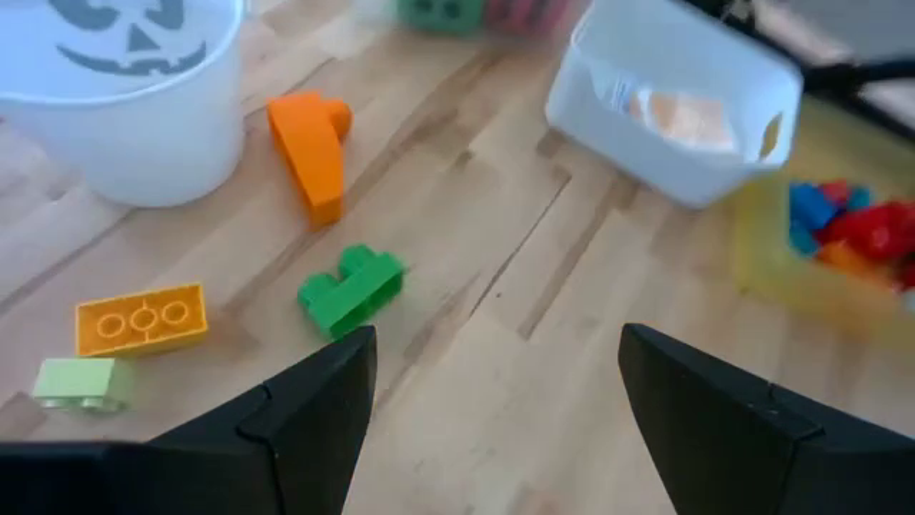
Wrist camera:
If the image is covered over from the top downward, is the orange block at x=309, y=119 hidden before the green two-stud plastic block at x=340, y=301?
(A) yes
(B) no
A
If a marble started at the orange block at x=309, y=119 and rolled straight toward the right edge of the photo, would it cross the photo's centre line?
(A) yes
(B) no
A
